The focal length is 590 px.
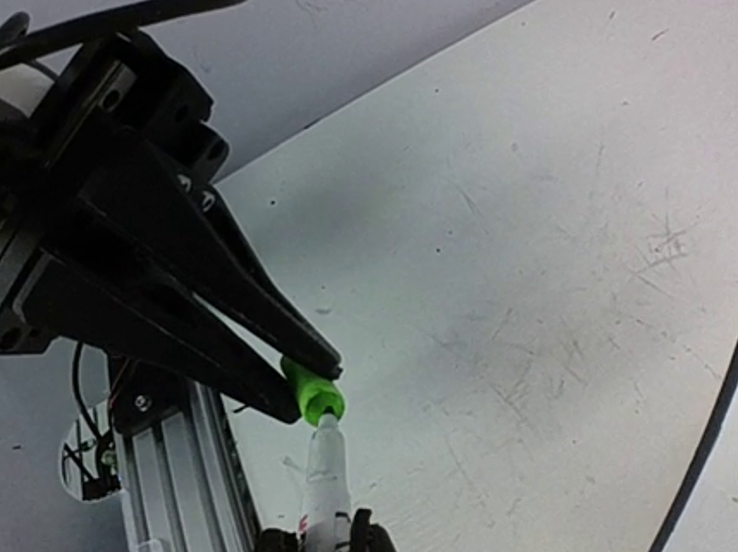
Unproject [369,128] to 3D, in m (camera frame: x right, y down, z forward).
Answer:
(0.001, -0.145, 0.572)

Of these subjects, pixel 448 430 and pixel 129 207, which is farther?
pixel 448 430

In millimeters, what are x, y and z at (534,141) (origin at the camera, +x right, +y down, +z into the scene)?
(141, -112, 482)

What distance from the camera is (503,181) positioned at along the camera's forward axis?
469 mm

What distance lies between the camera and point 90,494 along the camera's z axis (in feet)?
1.388

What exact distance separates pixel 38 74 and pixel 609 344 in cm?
34.4

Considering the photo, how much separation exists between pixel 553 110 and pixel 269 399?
1.423ft

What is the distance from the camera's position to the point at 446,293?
0.428 metres

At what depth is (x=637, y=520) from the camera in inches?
11.52

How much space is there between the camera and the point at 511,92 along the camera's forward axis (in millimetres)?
527

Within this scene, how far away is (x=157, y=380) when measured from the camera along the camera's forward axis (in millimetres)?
449

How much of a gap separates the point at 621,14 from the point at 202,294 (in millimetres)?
572

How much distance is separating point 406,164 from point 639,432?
30.5 centimetres

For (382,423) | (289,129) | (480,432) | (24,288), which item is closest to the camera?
(24,288)

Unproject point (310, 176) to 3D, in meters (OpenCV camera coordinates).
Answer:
(-0.056, -0.096, 0.562)

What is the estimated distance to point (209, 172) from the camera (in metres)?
0.186

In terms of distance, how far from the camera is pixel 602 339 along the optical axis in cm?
36.4

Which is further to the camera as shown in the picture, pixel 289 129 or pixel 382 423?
pixel 289 129

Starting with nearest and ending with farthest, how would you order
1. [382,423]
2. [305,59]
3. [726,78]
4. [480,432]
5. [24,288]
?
[24,288]
[480,432]
[382,423]
[726,78]
[305,59]

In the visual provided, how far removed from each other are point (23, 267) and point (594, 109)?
1.544 ft

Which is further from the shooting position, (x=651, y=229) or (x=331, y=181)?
(x=331, y=181)

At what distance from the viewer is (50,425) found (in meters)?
0.482

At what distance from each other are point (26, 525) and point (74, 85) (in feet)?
1.477
